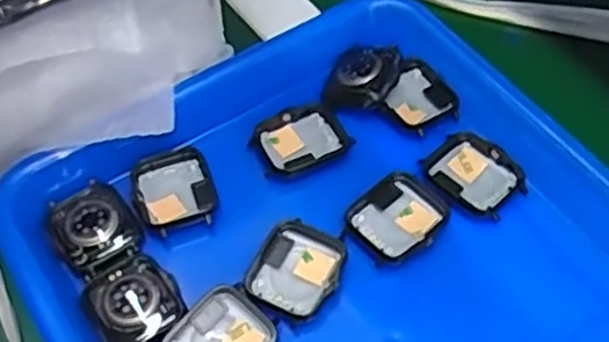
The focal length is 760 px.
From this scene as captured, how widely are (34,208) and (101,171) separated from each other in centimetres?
3.6

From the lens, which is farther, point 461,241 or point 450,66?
point 450,66

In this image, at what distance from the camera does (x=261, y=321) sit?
1.093ft

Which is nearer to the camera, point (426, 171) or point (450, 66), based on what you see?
point (426, 171)

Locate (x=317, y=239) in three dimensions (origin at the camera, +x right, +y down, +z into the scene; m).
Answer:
(0.006, 0.032, 0.354)

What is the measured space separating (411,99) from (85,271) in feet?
0.623

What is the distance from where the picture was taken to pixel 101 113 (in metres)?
0.377

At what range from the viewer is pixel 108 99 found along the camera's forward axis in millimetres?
373

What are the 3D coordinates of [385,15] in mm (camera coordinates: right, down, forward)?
(45, -85, 416)

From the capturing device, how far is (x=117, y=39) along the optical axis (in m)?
0.323

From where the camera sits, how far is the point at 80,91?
36.1 cm

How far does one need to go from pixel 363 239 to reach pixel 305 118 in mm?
78

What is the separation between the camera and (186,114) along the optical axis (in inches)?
15.36

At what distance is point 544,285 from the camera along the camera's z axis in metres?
0.346

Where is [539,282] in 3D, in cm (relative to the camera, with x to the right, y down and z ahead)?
(10.8, 5.1, 34.7)

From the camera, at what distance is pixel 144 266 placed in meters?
0.347

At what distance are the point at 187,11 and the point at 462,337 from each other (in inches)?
8.20

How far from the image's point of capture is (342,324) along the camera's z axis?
33.3cm

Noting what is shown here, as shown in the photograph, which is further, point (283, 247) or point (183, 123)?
point (183, 123)

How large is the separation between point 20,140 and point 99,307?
0.094m

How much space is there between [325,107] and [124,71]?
103 millimetres
